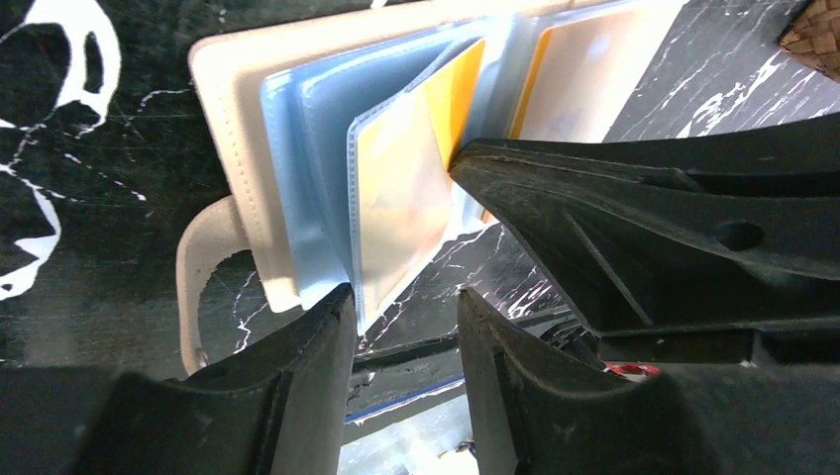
Assuming x increases rightward, does the woven basket at (809,42) have a smaller x-coordinate than the image's centre pixel?
No.
Would nudging the camera leftward bring the woven basket at (809,42) closer to the middle of the view?
No.
